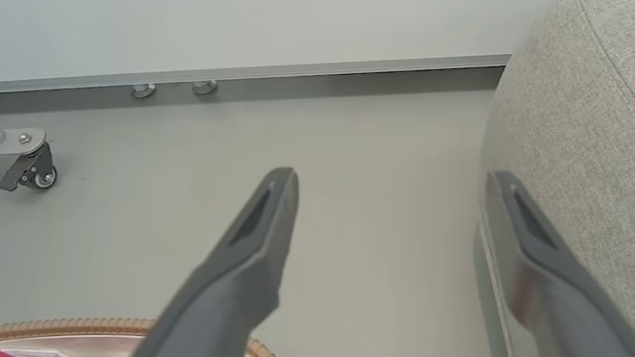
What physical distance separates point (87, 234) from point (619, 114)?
60.8 centimetres

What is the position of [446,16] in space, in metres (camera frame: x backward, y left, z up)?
(-0.586, -0.168, 0.210)

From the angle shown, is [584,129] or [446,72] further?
[446,72]

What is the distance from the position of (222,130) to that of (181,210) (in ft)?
0.471

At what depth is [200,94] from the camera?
77.5 centimetres

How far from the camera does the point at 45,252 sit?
2.039ft

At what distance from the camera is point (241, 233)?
9.3 cm

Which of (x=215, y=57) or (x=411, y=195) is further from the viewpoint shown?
(x=215, y=57)

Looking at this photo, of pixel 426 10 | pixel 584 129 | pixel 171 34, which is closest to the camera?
pixel 584 129

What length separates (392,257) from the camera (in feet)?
1.762

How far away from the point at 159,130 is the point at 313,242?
322 mm

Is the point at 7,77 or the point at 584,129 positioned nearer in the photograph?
the point at 584,129

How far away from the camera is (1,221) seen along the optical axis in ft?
2.179

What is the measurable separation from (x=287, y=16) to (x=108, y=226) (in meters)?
0.350

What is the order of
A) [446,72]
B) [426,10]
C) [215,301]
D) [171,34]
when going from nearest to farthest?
[215,301] → [426,10] → [171,34] → [446,72]

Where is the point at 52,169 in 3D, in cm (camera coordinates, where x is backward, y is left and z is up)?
(-67.9, 35.5, 1.3)

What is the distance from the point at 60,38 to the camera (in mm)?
667

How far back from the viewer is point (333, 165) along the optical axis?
635 mm

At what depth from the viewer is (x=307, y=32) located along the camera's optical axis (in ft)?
2.042

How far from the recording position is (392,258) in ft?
1.756

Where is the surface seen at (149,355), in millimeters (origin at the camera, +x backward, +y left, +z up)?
(-70, 23, -24)

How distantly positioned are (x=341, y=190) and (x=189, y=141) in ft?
0.810

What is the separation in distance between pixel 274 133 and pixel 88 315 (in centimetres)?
31.5
